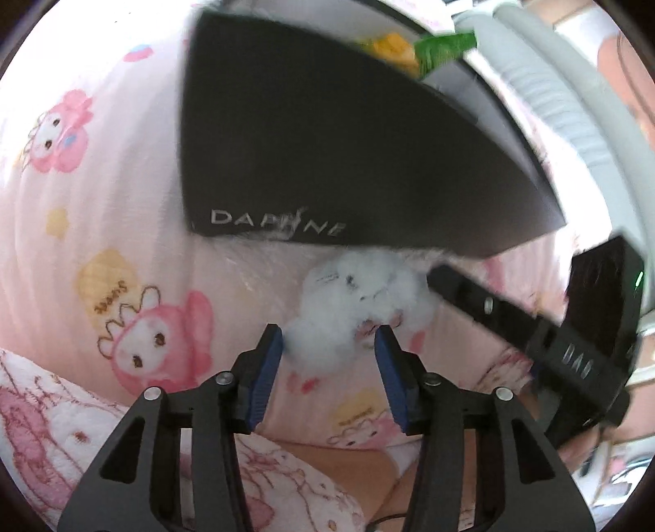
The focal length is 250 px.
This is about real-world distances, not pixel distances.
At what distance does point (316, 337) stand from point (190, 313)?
8.4 centimetres

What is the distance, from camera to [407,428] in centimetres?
7.4

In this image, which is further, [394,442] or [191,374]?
[394,442]

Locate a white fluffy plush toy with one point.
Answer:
(360,311)

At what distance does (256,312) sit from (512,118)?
1.137 feet

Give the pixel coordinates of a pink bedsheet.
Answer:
(102,213)

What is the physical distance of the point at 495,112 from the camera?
0.22 meters

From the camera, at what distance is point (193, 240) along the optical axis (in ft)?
0.49

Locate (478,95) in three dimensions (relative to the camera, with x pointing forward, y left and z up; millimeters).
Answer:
(232, -206, 237)

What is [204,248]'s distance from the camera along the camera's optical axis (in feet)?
0.50

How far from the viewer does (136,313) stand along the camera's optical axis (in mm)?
128

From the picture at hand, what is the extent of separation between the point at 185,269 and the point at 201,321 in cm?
3.5

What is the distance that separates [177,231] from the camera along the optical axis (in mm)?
145

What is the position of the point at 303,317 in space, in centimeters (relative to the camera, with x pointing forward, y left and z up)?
(16.4, 1.5, -3.1)

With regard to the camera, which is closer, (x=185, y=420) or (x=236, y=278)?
(x=185, y=420)

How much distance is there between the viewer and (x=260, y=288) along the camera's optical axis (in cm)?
16.3

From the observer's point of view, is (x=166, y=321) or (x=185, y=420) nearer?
(x=185, y=420)

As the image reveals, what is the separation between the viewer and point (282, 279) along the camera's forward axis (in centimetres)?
16.9

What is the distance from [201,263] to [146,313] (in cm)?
5.1

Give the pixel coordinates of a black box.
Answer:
(328, 156)
